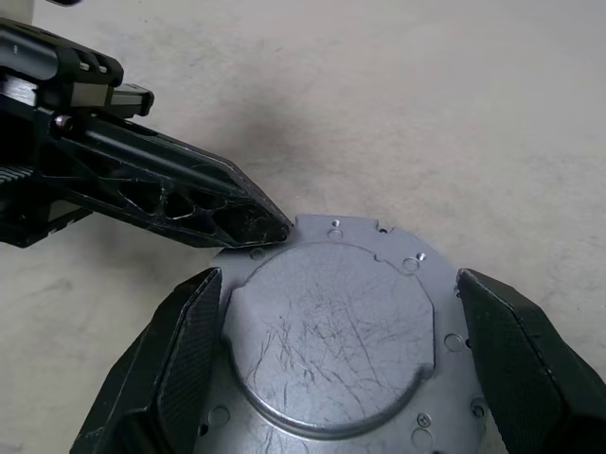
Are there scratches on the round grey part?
Yes, many scratches.
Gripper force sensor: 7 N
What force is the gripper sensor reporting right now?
The gripper force sensor reads 7 N.
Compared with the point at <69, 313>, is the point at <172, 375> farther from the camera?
Nope.
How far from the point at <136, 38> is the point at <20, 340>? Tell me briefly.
Close to 0.265 metres.
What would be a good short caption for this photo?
Black mechanical finger touching a scratched grey disc
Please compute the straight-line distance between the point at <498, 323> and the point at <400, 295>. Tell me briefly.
0.025 metres
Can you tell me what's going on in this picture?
A black mechanical arm or finger reaches in from the left and touches the edge of a scratched grey disc-shaped part, with two more black pieces on either side, above a pale surface.
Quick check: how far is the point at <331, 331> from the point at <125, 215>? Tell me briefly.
Best guess: 0.066 metres.
